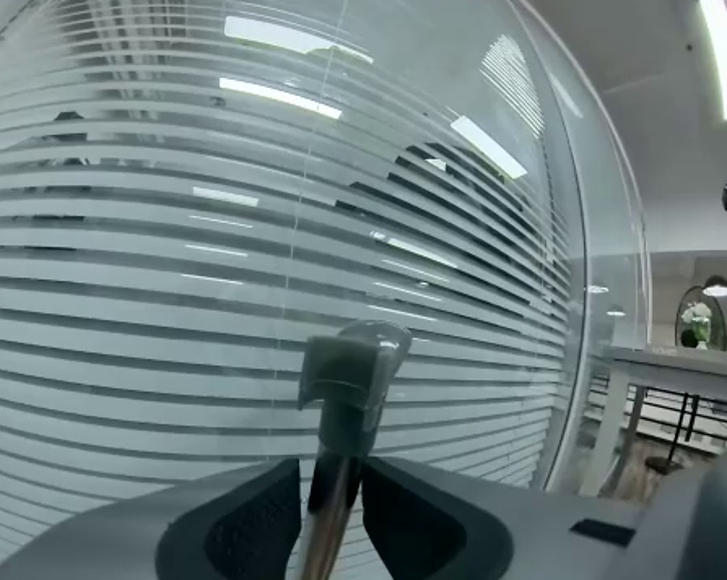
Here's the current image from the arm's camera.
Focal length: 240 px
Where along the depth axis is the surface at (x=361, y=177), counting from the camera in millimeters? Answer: From the lens, the surface at (x=361, y=177) is about 197 mm away.
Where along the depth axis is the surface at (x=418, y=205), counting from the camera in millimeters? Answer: From the lens, the surface at (x=418, y=205) is about 223 mm away.
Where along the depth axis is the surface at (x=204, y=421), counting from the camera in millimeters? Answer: From the lens, the surface at (x=204, y=421) is about 120 mm away.
